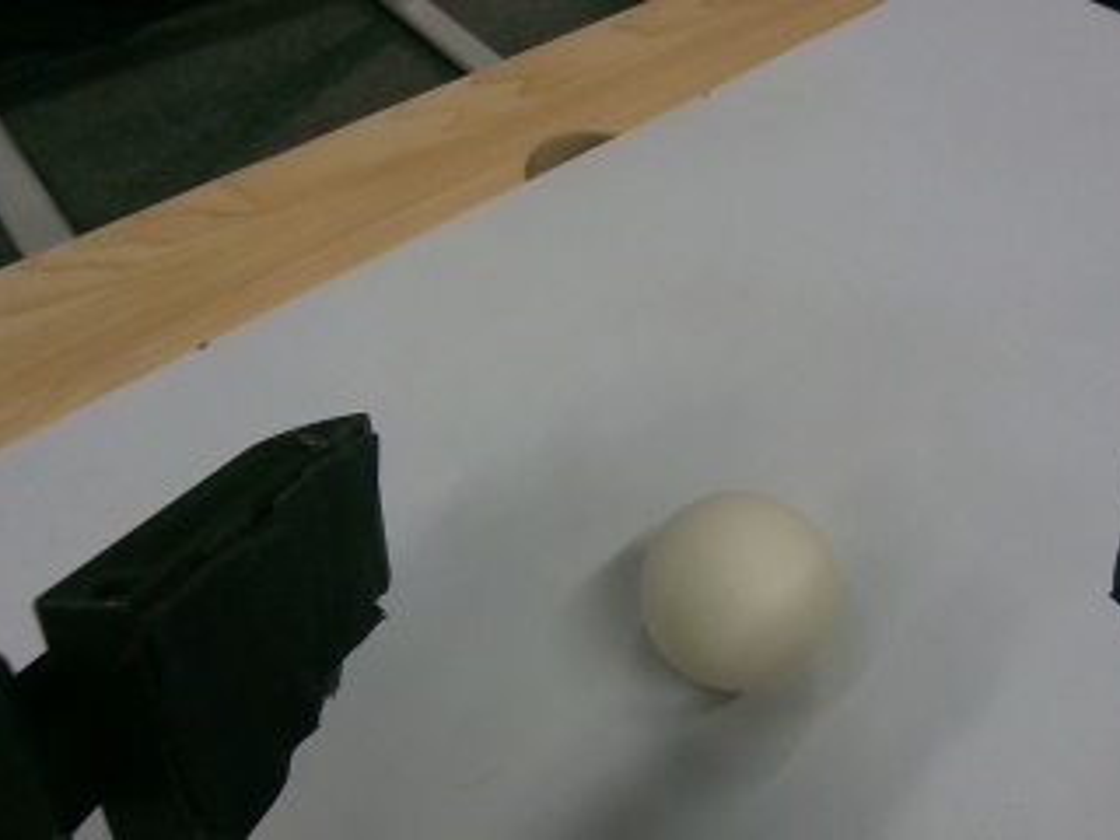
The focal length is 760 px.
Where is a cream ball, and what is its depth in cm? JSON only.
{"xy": [736, 589], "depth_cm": 14.1}
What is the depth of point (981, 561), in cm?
18.5
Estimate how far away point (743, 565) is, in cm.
14.2
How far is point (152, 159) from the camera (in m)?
1.251
